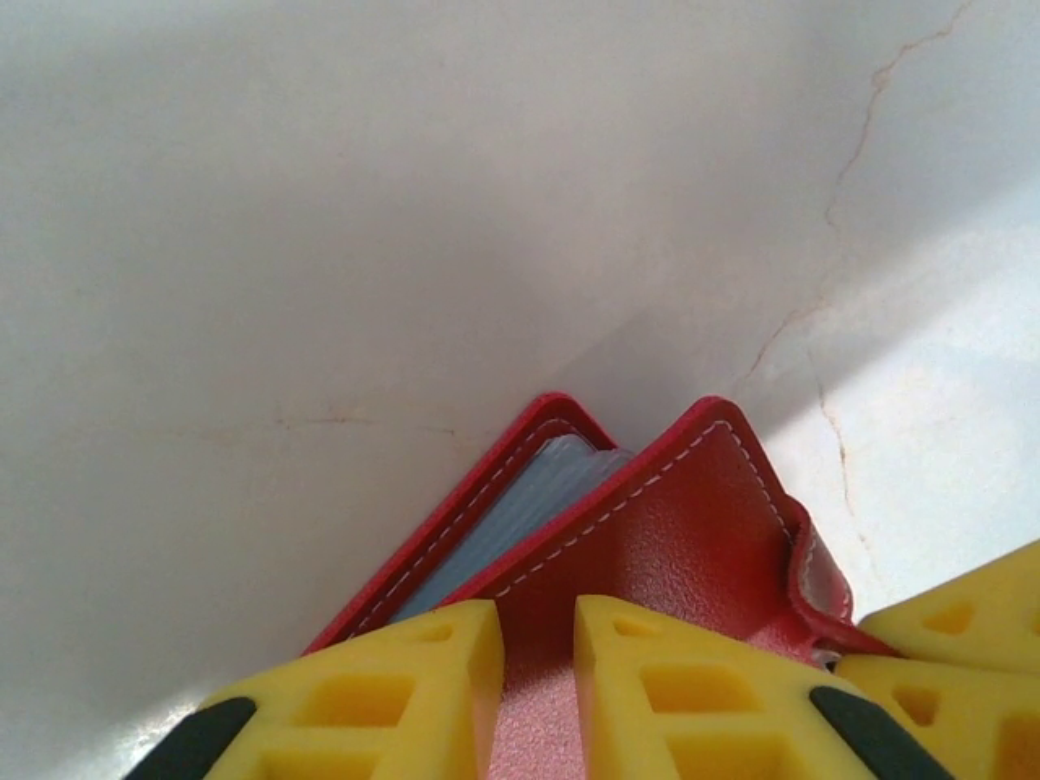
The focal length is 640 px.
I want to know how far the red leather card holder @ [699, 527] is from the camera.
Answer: 0.100 m.
